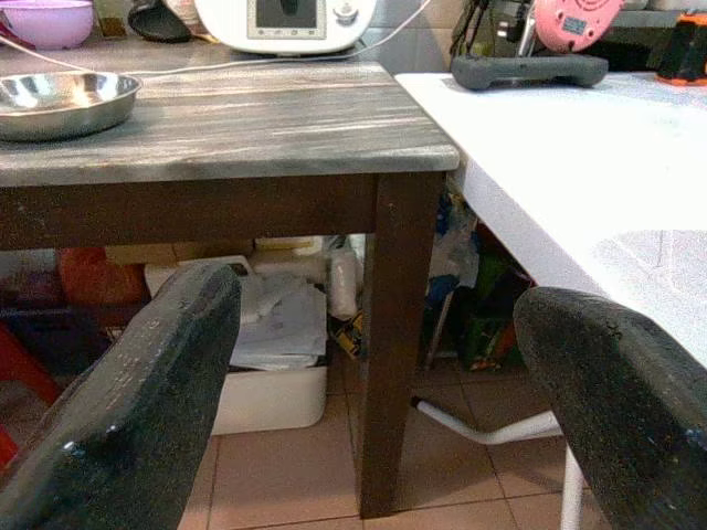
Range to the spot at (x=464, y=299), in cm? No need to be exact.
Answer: 100
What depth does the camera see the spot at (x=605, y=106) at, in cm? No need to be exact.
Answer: 54
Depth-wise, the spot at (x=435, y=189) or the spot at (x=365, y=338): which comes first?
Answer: spot at (x=435, y=189)
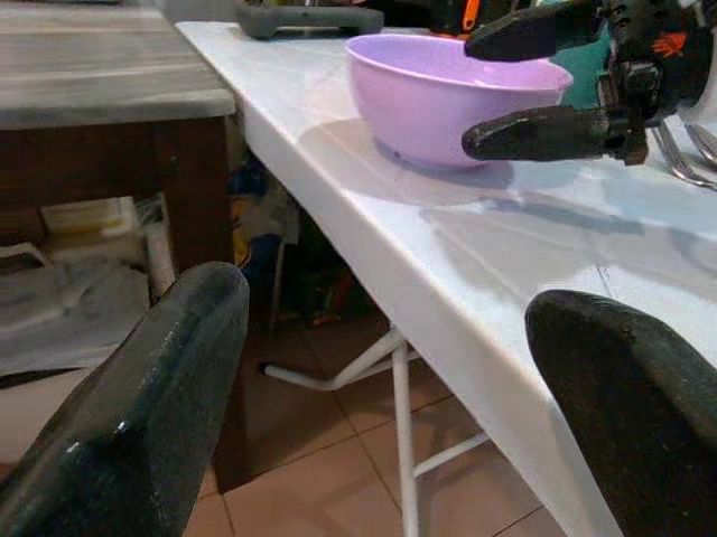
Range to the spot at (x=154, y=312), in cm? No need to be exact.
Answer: 7
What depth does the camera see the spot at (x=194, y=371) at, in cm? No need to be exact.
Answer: 7
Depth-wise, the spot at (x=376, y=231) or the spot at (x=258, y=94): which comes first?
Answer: spot at (x=376, y=231)
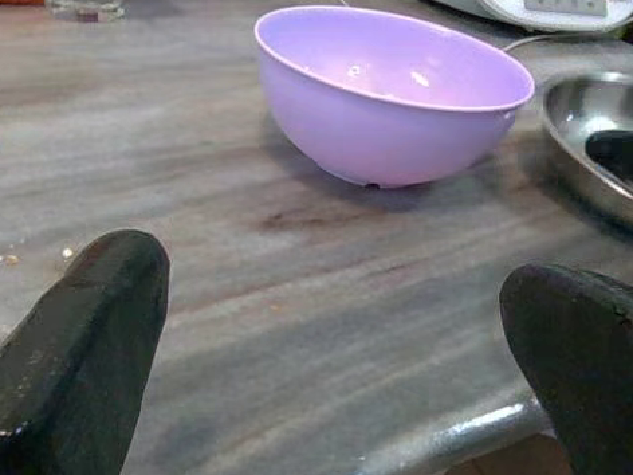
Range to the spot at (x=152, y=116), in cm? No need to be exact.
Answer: 31
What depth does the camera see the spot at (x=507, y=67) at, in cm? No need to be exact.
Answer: 29
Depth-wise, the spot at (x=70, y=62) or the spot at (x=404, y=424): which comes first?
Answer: spot at (x=404, y=424)
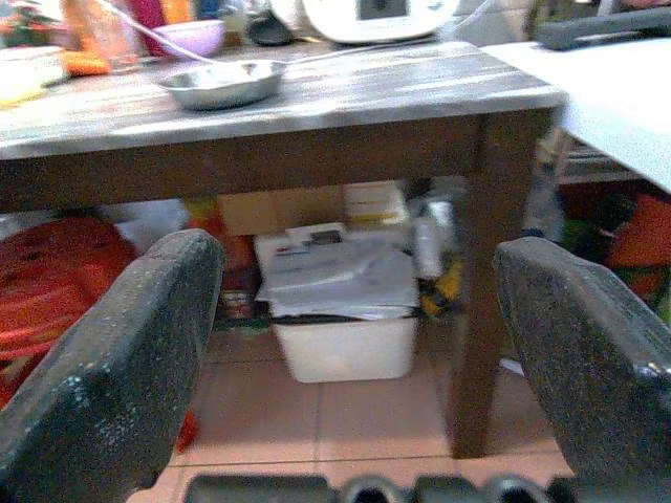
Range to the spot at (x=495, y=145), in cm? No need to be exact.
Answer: 47
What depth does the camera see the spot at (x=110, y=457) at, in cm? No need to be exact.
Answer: 6
